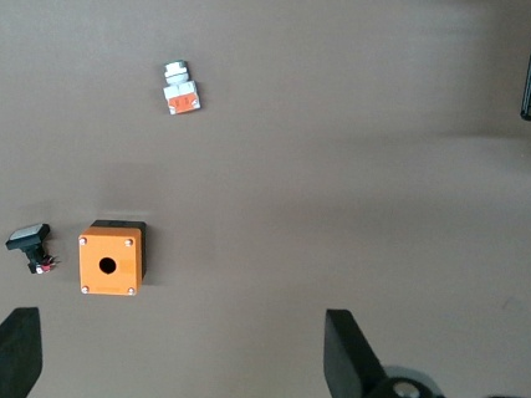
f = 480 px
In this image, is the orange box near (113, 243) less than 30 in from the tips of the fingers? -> Yes
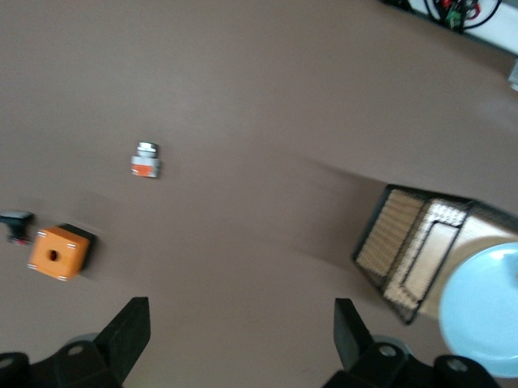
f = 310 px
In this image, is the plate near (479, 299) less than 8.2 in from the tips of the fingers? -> No
